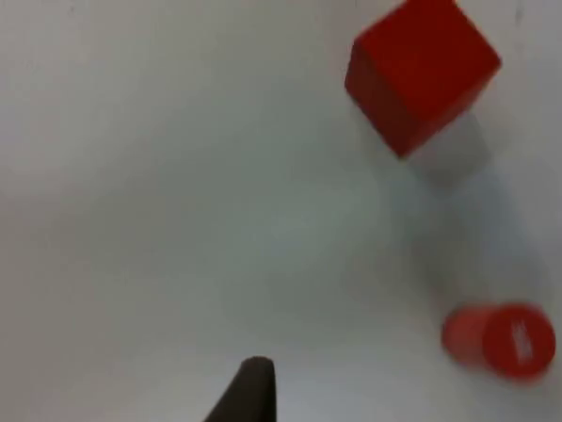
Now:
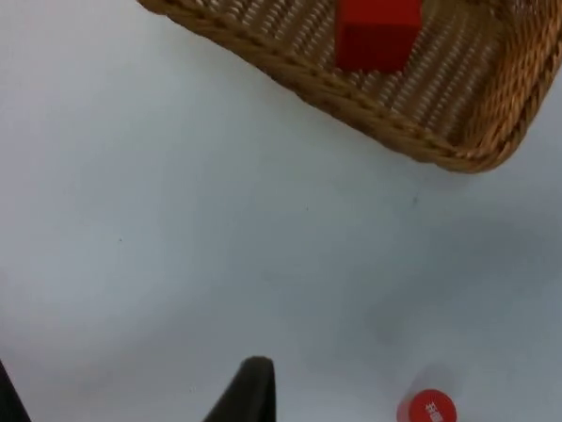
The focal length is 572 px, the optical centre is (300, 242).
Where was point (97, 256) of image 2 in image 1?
[22, 28]
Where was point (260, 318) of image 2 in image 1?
[259, 159]
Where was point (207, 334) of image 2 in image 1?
[178, 171]
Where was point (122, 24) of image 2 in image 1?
out of view
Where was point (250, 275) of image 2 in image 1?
[253, 93]
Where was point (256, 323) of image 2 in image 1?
[252, 165]
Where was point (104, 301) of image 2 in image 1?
[26, 98]
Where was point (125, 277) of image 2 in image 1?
[62, 66]
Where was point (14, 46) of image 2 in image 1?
out of view
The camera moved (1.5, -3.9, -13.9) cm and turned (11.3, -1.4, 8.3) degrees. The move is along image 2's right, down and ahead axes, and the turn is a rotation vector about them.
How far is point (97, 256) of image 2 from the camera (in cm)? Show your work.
Same point in image 1: (22, 28)
Lens distortion: small
Corrected for the turn = (22, 28) rotated by (-11.3, 1.4, -8.3) degrees = (33, 189)
Parallax in y = 189 - 256 = -67 px
Pixels from centre = 189 - 242 = -53 px
Depth = (focal length * move down - pixels from centre * move ahead) / parallax = (572 * (-3.9) - (-53) * (-13.9)) / (-67) = (-2230.8 - 736.7) / (-67) = -2967.5 / (-67) = 44.3 cm
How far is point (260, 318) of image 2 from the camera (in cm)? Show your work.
Same point in image 1: (259, 159)
Lens distortion: small
Corrected for the turn = (259, 159) rotated by (-11.3, 1.4, -8.3) degrees = (270, 278)
Parallax in y = 278 - 318 = -40 px
Pixels from centre = 278 - 242 = 36 px
Depth = (focal length * move down - pixels from centre * move ahead) / parallax = (572 * (-3.9) - 36 * (-13.9)) / (-40) = (-2230.8 - (-500.4)) / (-40) = -1730.4 / (-40) = 43.3 cm
